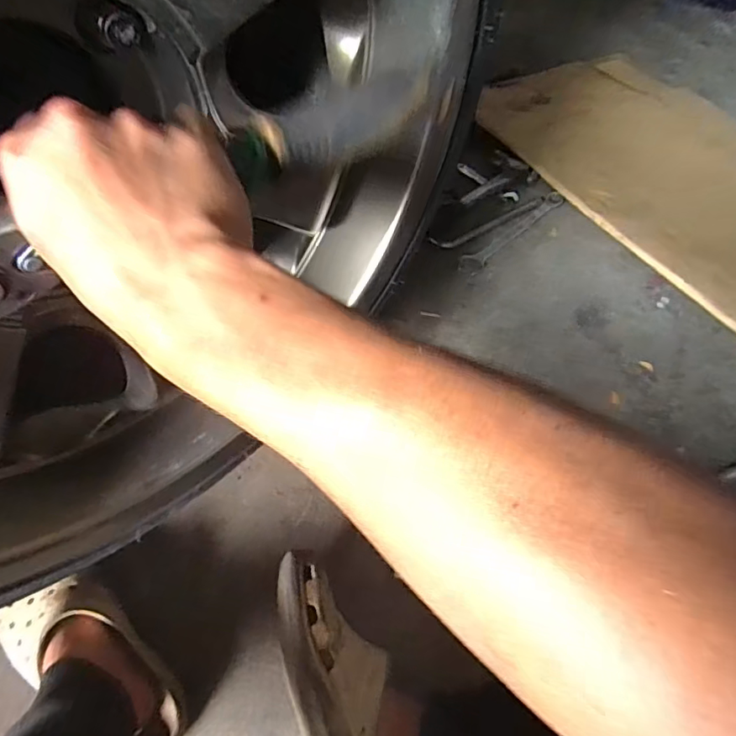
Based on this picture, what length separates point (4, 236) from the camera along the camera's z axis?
18.3 cm

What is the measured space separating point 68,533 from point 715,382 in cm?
86.7

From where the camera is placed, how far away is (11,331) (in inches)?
11.16

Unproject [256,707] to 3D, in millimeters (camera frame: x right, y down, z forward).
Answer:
(-112, 342, 527)

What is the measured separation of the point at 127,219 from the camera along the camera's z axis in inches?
6.61

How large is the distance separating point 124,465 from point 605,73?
4.785ft

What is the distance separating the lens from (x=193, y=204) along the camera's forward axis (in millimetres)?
175

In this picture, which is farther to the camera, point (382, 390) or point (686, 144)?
point (686, 144)

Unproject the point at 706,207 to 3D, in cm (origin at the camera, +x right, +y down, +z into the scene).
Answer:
(67.7, -32.2, 104.8)

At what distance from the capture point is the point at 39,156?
6.83 inches

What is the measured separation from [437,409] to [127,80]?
0.289 metres

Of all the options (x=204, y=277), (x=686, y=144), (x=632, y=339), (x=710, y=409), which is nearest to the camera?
(x=204, y=277)

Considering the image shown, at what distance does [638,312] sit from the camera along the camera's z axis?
90.9 cm

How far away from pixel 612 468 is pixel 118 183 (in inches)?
6.57

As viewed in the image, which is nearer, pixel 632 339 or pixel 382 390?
pixel 382 390

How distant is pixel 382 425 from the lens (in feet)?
0.414

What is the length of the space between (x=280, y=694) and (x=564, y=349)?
603 mm

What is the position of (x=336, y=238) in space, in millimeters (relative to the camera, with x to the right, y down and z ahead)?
(-27, -112, 450)

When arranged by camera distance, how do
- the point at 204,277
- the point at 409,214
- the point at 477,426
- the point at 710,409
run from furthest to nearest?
the point at 710,409
the point at 409,214
the point at 204,277
the point at 477,426

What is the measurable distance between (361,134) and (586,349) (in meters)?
0.672

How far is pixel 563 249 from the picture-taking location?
3.125 ft

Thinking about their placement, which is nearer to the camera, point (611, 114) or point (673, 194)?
point (673, 194)

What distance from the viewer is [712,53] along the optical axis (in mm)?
1564
